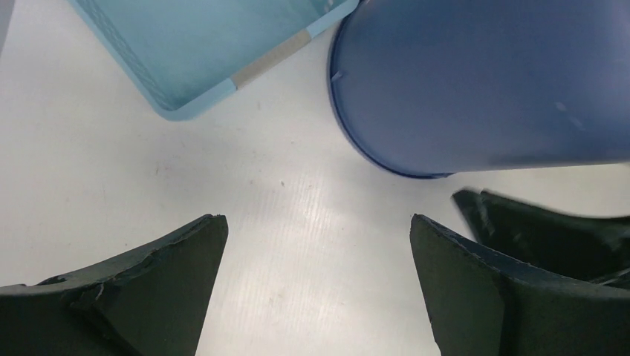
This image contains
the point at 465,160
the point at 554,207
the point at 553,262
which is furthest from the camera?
the point at 554,207

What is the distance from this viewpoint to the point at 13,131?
30.5 centimetres

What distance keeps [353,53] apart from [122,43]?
22.6 centimetres

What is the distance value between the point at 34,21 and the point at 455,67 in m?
0.380

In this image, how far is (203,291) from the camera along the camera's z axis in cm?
12.4

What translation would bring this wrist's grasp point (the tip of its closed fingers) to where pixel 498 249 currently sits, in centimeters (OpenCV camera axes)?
(11.0, 2.3, 4.4)

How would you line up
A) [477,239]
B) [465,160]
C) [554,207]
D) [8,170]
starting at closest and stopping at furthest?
1. [477,239]
2. [465,160]
3. [8,170]
4. [554,207]

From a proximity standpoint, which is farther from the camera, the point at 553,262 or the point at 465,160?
the point at 465,160

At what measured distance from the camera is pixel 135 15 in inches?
12.64

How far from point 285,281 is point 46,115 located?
0.965 ft

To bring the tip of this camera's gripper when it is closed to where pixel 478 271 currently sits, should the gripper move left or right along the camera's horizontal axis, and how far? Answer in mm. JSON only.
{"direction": "right", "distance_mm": 44}

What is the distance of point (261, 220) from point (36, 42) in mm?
277

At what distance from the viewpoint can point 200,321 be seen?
122mm

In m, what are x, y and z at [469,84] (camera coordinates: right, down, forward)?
(0.087, -0.056, 0.186)

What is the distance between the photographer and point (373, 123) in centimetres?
31.5

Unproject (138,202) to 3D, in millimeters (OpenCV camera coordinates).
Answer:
(-187, 22, 330)

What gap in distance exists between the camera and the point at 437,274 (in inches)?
4.52

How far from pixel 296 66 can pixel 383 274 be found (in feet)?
0.866

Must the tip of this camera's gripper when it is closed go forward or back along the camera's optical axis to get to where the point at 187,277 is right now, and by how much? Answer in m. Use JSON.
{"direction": "back", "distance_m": 0.039}

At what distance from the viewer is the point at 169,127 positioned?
13.11 inches

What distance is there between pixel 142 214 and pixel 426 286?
30.4cm

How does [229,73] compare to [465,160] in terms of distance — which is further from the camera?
[229,73]

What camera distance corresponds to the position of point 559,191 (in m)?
0.442

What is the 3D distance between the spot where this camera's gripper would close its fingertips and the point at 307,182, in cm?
21.8

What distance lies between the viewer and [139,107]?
0.328 m

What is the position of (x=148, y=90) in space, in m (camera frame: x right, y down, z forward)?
(-0.157, -0.083, 0.294)

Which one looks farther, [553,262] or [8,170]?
[8,170]
